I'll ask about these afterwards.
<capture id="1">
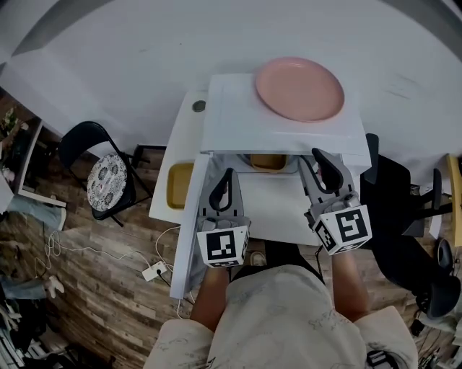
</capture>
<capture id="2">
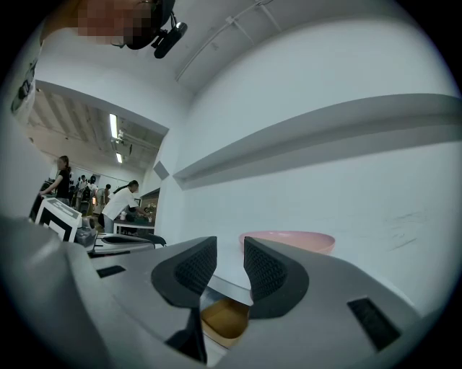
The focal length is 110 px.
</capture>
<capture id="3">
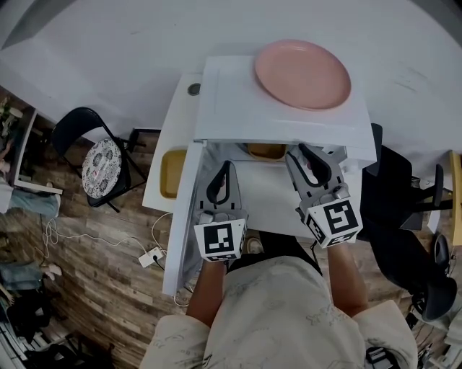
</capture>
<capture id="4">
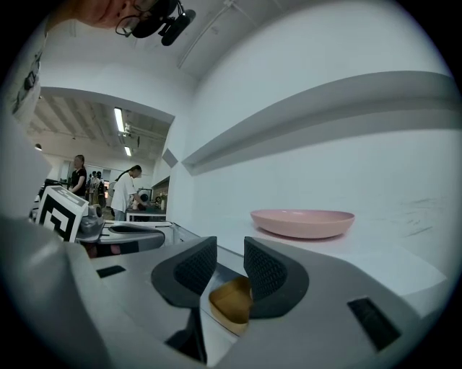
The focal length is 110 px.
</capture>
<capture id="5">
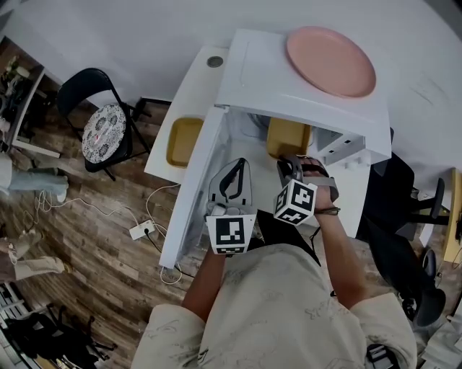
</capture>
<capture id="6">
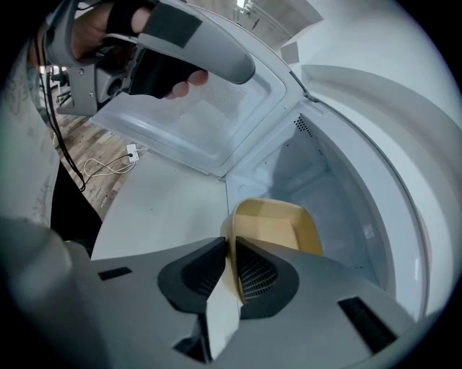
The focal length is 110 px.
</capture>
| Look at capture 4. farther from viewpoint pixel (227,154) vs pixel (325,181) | pixel (227,154) |
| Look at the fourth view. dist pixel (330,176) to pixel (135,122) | 4.3 m |
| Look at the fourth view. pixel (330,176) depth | 0.3 m |
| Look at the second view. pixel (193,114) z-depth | 1.3 m |
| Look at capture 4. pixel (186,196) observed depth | 1.2 m |
